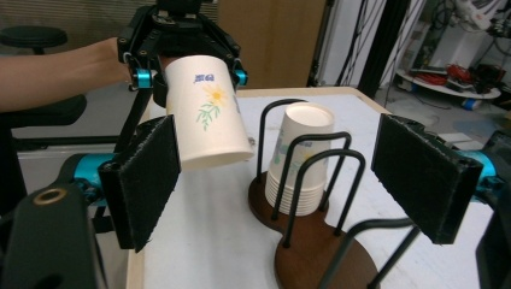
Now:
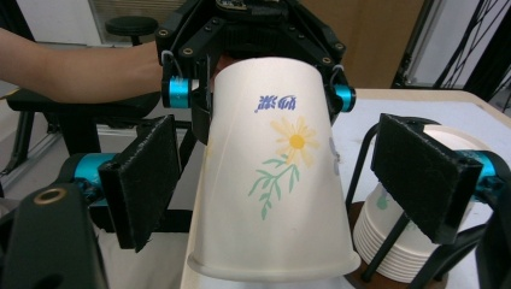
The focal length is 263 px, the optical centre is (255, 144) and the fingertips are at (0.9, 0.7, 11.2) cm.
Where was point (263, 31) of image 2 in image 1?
[187, 38]
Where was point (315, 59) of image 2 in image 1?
[222, 55]
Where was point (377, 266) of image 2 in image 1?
[279, 207]
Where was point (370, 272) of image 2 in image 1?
[275, 213]
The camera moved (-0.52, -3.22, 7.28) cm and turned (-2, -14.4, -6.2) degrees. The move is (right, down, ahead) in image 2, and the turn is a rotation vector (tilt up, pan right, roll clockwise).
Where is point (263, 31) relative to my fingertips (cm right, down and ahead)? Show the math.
Match in image 1: (187, 38)
Lens distortion: small
Without the rotation = (187, 38) rotated by (2, 14.4, 6.2) degrees = (266, 27)
Shift in y = 27 - 31 = -4 px, too small to triangulate
Depth by eye ≈ 17.4 cm
Right of the camera = (x - centre x) * depth / focal length = (263 - 255) * 17.4 / 263 = 0.5 cm
Down from the camera = (y - centre y) * depth / focal length = (31 - 144) * 17.4 / 263 = -7.5 cm
Offset = (right, down, depth) - fingertips = (0.5, -7.5, 17.4) - (0.9, 0.7, 11.2) = (-0.4, -8.2, 6.2) cm
Between the fingers? no
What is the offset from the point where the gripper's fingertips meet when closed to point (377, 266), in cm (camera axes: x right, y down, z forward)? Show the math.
Match in image 1: (279, 207)
Lens distortion: small
Without the rotation = (279, 207) rotated by (2, 14.4, 6.2) degrees = (341, 206)
Shift in y = 206 - 266 = -60 px
Pixels from centre = 206 - 144 = 62 px
Depth = (focal length * move down - pixels from centre * move ahead) / shift = (263 * (-3.22) - 62 * 7.28) / (-60) = (-846.86 - 451.36) / (-60) = -1298.22 / (-60) = 21.6 cm
Right of the camera ≈ 10.2 cm
Down from the camera ≈ 10.2 cm
Offset = (right, down, depth) - fingertips = (10.2, 10.2, 21.6) - (0.9, 0.7, 11.2) = (9.3, 9.5, 10.4) cm
Between the fingers? no
